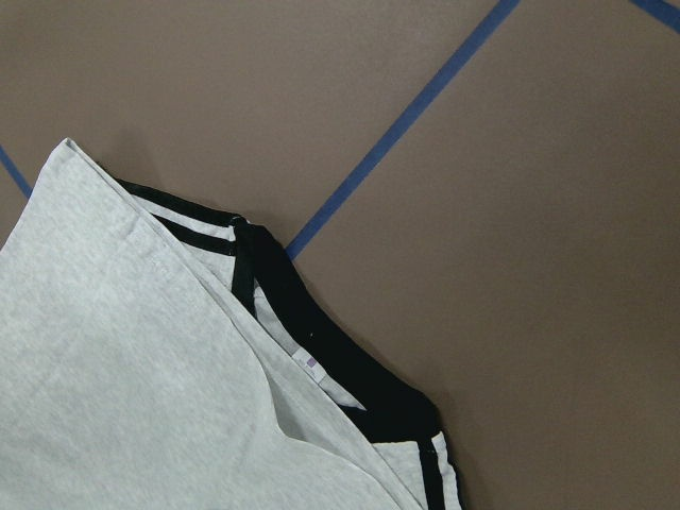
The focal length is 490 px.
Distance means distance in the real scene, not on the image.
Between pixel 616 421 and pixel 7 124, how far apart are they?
1.778ft

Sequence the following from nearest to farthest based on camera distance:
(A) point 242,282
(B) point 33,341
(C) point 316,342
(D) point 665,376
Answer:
(D) point 665,376
(C) point 316,342
(A) point 242,282
(B) point 33,341

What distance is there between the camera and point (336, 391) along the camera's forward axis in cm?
32.3

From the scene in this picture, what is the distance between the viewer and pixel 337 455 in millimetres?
318

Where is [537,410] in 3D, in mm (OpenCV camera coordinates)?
(112, 90, 280)

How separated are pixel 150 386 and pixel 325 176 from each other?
0.213 meters

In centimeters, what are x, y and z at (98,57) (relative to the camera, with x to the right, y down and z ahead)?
(-20.6, -16.6, 41.6)

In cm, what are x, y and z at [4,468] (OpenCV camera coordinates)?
(-30.4, 19.4, 44.0)

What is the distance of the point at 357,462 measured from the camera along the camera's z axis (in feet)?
1.027

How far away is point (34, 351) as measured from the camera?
0.431 metres

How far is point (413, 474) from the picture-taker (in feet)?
0.985

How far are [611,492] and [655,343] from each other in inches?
3.31

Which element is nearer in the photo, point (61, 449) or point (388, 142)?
point (388, 142)

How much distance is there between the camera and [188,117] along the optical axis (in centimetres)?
37.7

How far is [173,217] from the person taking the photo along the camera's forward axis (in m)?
0.378

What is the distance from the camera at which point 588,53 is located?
0.275m

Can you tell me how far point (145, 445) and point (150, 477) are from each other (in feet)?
0.079

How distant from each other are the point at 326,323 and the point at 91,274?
216 millimetres

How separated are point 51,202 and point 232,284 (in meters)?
0.199

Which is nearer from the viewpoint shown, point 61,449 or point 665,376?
point 665,376

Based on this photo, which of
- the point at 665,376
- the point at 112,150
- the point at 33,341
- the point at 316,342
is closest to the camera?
the point at 665,376

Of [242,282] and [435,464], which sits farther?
[242,282]

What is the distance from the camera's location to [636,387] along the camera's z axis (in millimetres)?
263
